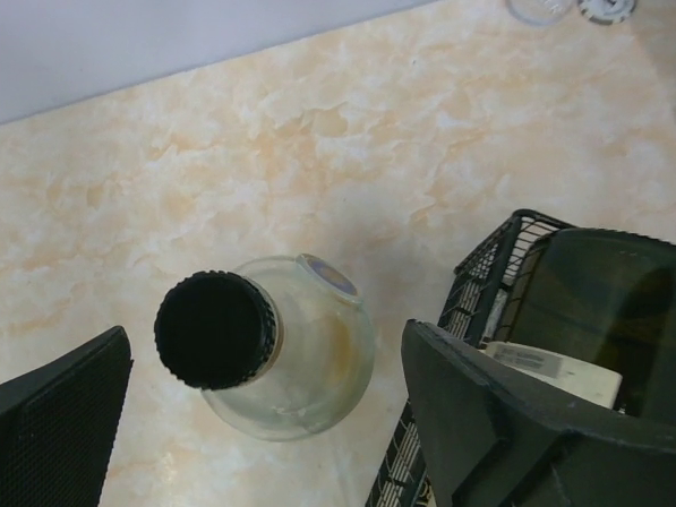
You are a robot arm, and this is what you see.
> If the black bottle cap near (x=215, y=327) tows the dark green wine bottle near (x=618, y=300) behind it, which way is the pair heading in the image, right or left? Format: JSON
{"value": "left"}
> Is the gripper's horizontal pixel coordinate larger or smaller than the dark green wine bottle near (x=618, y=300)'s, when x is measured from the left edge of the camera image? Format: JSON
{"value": "smaller"}
